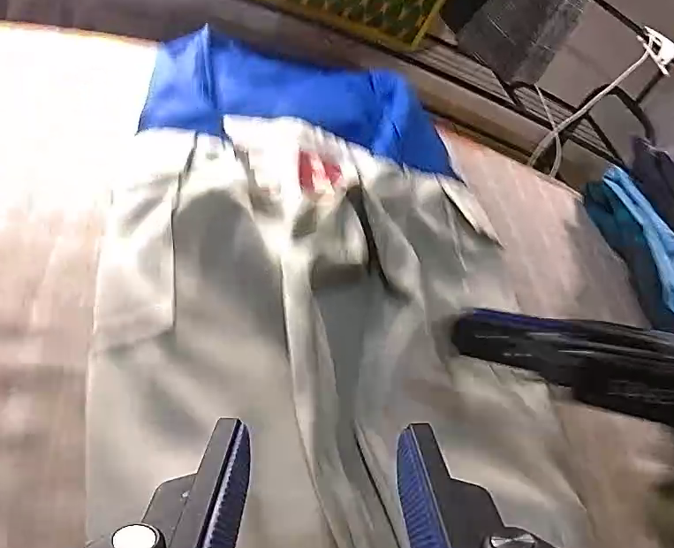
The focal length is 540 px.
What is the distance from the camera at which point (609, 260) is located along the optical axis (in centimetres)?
60.6

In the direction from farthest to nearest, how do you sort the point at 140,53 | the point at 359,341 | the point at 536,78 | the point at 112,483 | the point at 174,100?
the point at 536,78 → the point at 140,53 → the point at 174,100 → the point at 359,341 → the point at 112,483

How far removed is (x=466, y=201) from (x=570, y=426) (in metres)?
0.19

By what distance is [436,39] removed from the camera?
3.686 feet

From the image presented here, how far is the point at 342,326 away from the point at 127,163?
186 millimetres

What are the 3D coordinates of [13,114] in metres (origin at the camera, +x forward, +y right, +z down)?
(0.361, -0.253, -0.130)

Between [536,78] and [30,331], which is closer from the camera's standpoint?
[30,331]

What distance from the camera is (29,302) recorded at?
0.873 ft

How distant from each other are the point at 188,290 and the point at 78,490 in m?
0.12

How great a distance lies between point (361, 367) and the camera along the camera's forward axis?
1.001 ft

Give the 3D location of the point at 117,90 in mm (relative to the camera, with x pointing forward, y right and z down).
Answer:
(427, -189, -162)

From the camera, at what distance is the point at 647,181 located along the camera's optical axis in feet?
1.90

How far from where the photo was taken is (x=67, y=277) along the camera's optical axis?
11.31 inches

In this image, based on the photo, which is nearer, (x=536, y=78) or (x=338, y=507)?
(x=338, y=507)

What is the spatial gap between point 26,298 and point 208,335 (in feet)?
0.35

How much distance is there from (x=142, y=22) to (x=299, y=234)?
887mm

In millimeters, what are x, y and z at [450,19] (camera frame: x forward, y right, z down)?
(1015, 234, -525)

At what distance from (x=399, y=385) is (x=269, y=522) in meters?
0.11

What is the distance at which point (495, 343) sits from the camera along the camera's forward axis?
0.27m

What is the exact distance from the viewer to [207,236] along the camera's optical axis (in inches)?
11.81

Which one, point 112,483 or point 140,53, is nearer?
point 112,483

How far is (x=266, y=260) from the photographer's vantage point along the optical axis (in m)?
0.31

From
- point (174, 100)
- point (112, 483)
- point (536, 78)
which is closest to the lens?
point (112, 483)
